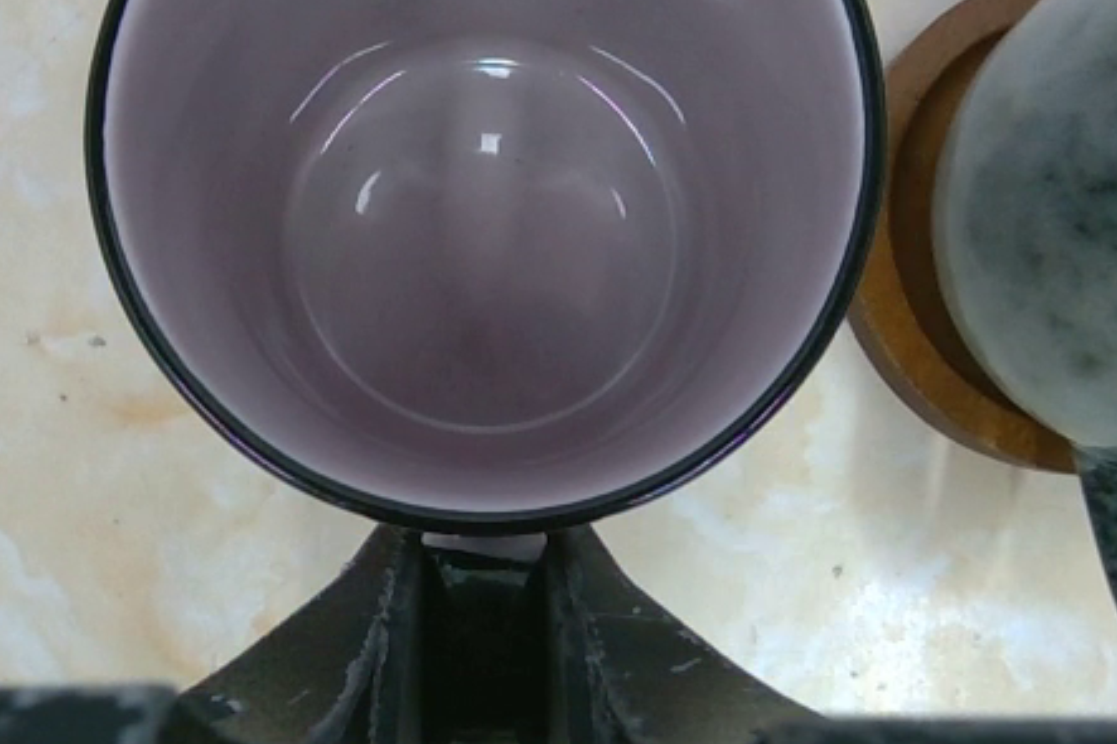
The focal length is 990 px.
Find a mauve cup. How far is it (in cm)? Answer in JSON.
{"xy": [485, 114], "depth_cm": 16.1}
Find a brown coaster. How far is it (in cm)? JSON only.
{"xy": [906, 331], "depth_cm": 20.6}
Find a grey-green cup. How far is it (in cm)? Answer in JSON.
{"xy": [1108, 177], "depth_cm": 13.6}
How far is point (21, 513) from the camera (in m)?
0.214
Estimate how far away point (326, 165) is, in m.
0.154
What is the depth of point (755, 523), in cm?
21.4
